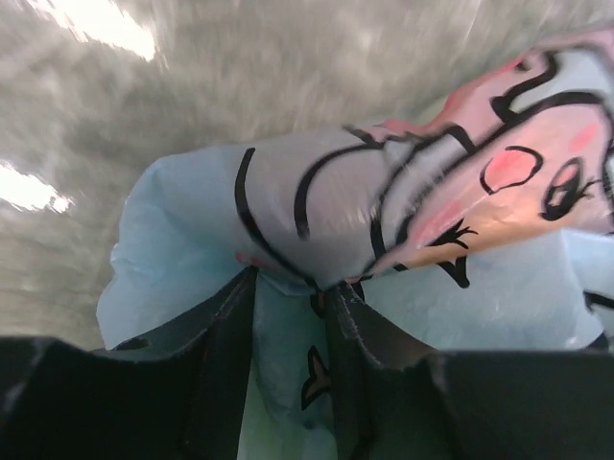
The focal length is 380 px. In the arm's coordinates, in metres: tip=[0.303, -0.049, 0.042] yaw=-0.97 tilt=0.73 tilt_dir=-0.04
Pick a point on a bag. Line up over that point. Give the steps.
Bag: pixel (192, 230)
Where the gripper would land: (290, 277)
Gap right in the picture ~ -0.035 m
Gap up in the picture ~ 0.023 m
Picture right, in the arm's axes = (cos(yaw), sin(yaw)) = (cos(-0.97), sin(-0.97)) = (0.565, -0.825)
Picture up, in the arm's axes = (-sin(yaw), cos(yaw)) = (0.825, 0.565)
Move = gap right * picture right + gap up * picture up = -0.035 * (0.565, -0.825) + 0.023 * (0.825, 0.565) = (-0.001, 0.042) m
Goal = tip + move = (0.303, -0.049) + (-0.001, 0.042) = (0.302, -0.007) m
Length of the move = sqrt((-0.001)**2 + 0.042**2) = 0.042 m
Already lined up (within 0.02 m)? 0.042 >= 0.02, so no
